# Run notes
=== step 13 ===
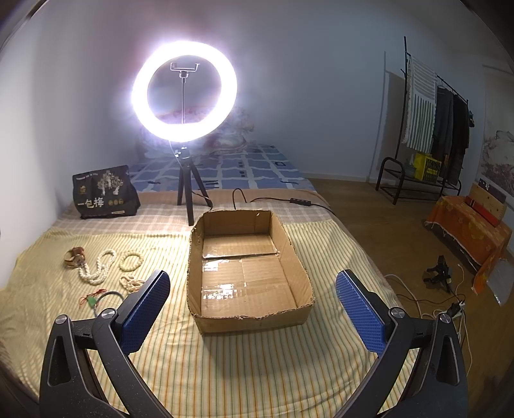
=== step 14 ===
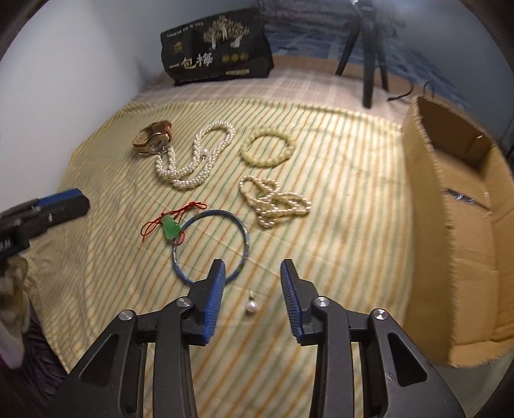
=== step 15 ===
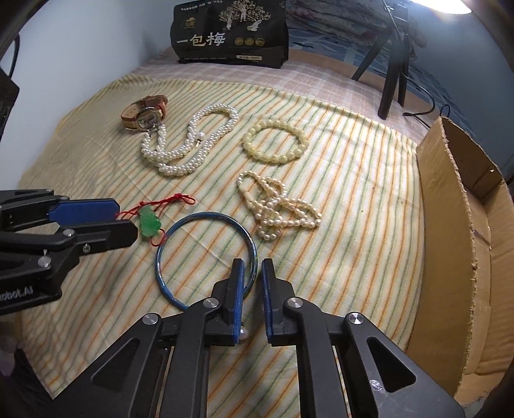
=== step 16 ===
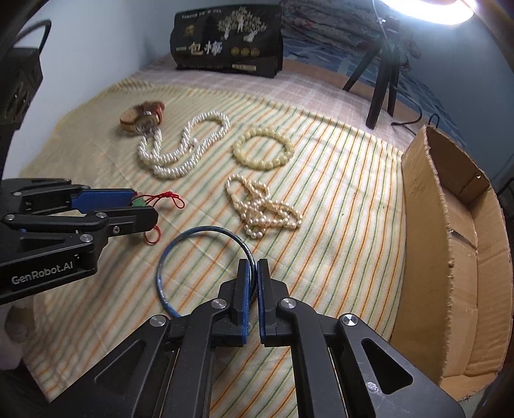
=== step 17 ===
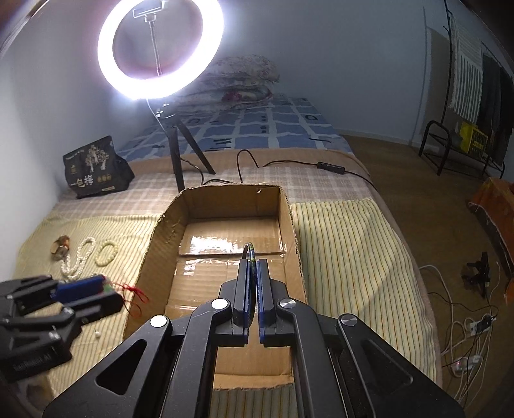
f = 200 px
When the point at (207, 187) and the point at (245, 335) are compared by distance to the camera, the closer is the point at (245, 335).
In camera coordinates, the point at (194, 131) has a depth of 0.759 m.
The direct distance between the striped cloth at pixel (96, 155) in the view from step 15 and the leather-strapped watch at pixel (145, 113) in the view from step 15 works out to 0.081 m.
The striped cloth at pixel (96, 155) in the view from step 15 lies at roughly 0.180 m from the camera.
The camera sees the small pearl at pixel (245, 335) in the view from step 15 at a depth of 0.101 m.
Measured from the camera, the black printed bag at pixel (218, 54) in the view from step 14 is 0.291 m away.
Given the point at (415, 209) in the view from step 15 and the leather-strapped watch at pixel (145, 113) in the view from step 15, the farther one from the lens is the leather-strapped watch at pixel (145, 113) in the view from step 15.
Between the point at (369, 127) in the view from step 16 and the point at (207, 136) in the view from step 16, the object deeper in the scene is the point at (369, 127) in the view from step 16.
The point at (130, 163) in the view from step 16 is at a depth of 0.178 m.
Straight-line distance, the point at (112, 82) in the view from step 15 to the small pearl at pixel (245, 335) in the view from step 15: 0.488 m.
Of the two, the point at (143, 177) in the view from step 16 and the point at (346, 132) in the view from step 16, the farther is the point at (346, 132) in the view from step 16.
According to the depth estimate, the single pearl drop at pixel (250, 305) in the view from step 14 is 0.130 m from the camera.
